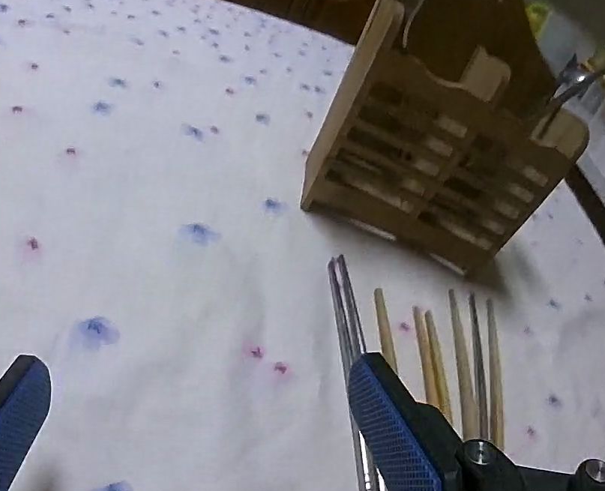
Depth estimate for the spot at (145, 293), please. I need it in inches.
It's roughly 7.9 in from the lens.
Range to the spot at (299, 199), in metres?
About 0.298 m from the camera.
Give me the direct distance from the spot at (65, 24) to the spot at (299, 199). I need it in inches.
My estimate is 10.4 in.
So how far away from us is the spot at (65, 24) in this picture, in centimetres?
Approximately 33.7 cm.
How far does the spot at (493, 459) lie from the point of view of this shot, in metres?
Approximately 0.078 m.
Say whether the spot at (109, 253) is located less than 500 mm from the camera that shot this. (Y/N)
Y.
